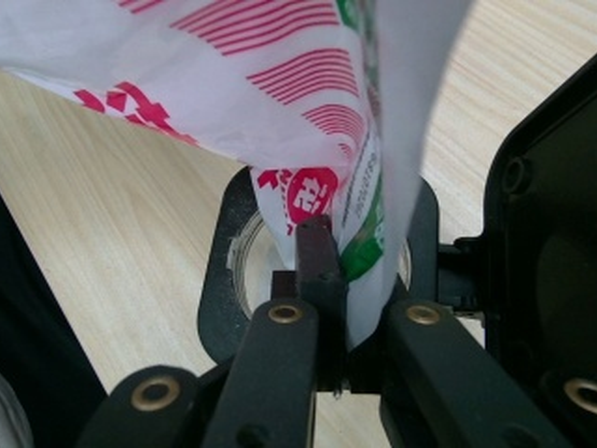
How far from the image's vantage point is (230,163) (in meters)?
0.243

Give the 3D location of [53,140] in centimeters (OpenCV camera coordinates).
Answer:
(-16.3, -5.5, 26.7)

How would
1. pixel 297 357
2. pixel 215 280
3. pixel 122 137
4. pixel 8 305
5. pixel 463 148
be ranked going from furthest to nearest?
pixel 8 305 > pixel 122 137 > pixel 463 148 > pixel 215 280 > pixel 297 357

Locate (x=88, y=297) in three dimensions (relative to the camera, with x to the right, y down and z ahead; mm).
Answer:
(-118, 41, 226)

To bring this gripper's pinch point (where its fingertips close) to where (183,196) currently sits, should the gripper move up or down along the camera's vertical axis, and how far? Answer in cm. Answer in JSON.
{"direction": "up", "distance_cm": 2.2}

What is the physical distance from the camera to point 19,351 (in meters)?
0.296

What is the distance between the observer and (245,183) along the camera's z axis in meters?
0.144

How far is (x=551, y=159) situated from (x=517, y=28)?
7.87 inches

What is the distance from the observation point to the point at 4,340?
0.297m

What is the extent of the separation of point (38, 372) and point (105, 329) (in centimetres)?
12.4

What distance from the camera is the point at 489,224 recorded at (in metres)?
0.119

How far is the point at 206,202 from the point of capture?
23.7 cm

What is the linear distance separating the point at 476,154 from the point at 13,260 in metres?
0.350

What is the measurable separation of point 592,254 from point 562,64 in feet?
0.675

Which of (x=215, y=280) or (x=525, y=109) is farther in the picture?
(x=525, y=109)

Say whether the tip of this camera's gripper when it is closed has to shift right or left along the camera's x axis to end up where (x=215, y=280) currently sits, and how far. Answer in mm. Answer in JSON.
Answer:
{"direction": "left", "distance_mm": 35}

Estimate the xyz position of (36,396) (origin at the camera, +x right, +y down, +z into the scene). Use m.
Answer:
(-0.188, 0.124, 0.287)

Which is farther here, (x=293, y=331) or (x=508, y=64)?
(x=508, y=64)

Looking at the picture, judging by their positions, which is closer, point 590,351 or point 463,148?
point 590,351

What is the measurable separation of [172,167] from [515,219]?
197 millimetres

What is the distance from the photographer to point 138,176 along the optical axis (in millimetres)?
249

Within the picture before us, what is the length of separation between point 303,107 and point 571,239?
74mm

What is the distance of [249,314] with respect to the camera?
0.431 feet

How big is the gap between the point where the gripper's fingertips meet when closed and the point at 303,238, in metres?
0.020

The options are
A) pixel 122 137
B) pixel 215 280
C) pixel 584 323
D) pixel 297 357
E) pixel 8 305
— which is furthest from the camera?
pixel 8 305

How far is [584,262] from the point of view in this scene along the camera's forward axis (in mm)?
86

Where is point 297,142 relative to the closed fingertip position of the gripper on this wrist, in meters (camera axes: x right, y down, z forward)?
(-0.008, -0.031, 0.012)
